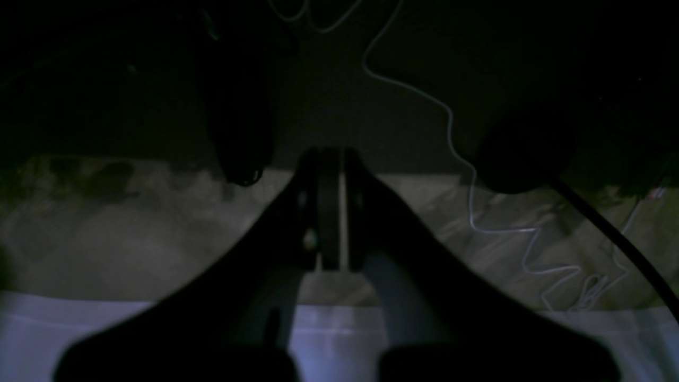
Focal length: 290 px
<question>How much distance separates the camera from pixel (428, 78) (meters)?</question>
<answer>It's about 0.27 m away.</answer>
